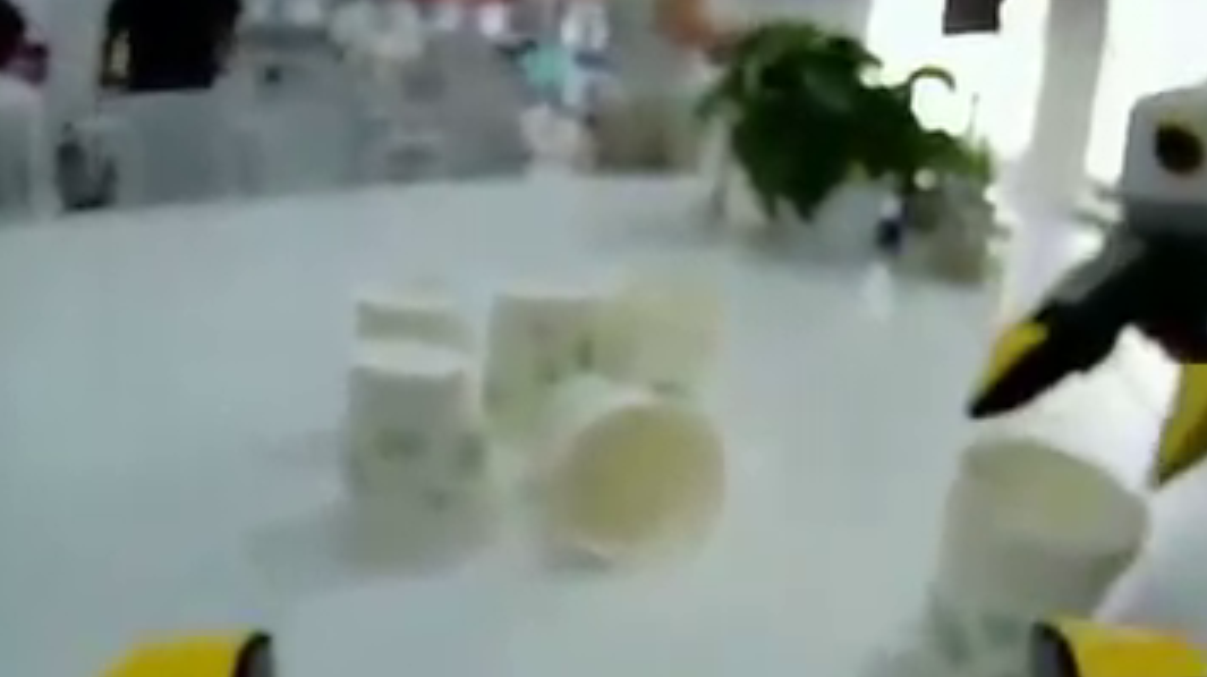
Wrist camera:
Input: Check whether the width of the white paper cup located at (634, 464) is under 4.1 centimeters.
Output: Nope
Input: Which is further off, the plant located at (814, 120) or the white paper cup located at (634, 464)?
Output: The plant
